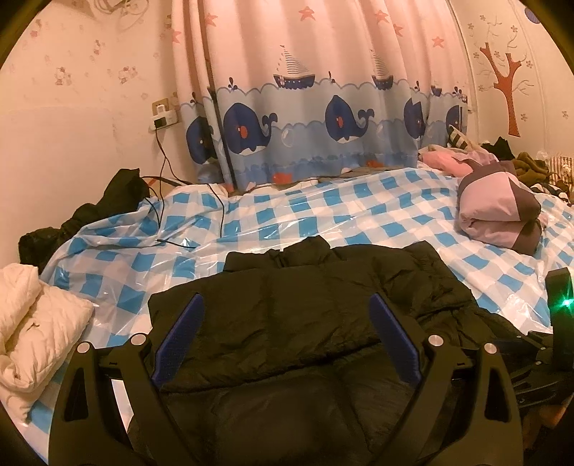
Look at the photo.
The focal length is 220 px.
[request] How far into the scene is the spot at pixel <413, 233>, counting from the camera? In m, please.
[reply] 0.520 m
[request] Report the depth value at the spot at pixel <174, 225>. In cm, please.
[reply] 57.7 cm
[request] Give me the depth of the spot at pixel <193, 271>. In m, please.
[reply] 0.504 m
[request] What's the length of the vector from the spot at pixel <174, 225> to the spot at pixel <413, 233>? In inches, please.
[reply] 25.9 in
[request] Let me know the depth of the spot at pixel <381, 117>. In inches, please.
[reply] 35.3 in
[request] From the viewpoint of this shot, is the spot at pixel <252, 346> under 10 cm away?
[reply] Nope
